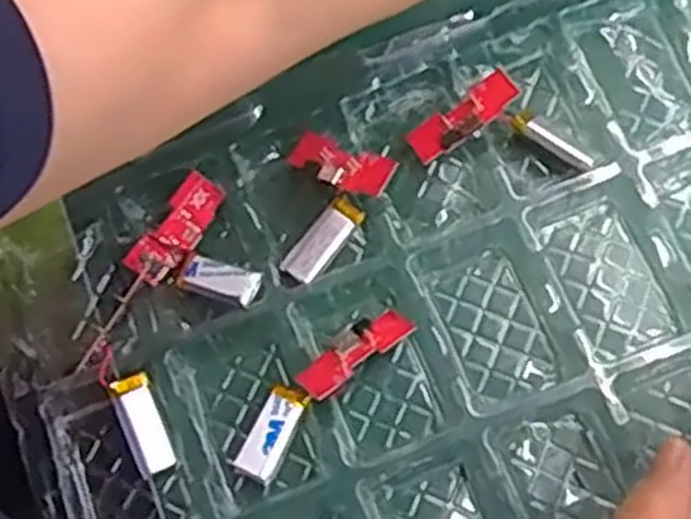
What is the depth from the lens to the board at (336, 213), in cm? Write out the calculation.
Edges: (378, 154), (294, 280)
Real size parallel to the image plane ≈ 5.5 cm
Size in pixels = sqrt((378 - 294)^2 + (280 - 154)^2) = 151 px
Focal length ≈ 910 px
Depth = focal length * real size / size in pixels = 910 * 5.5 / 151 = 33.1 cm
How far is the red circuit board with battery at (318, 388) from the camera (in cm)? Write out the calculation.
Edges: (392, 308), (238, 470)
Real size parallel to the image plane ≈ 7.7 cm
Size in pixels = sqrt((392 - 238)^2 + (470 - 308)^2) = 224 px
Depth = focal length * real size / size in pixels = 910 * 7.7 / 224 = 31.3 cm
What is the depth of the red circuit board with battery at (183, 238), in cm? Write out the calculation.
Edges: (161, 219), (257, 293)
Real size parallel to the image plane ≈ 4.4 cm
Size in pixels = sqrt((257 - 161)^2 + (293 - 219)^2) = 121 px
Depth = focal length * real size / size in pixels = 910 * 4.4 / 121 = 33.1 cm
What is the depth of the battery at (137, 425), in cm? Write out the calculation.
Edges: (125, 377), (159, 472)
Real size parallel to the image plane ≈ 3.5 cm
Size in pixels = sqrt((159 - 125)^2 + (472 - 377)^2) = 101 px
Depth = focal length * real size / size in pixels = 910 * 3.5 / 101 = 31.5 cm
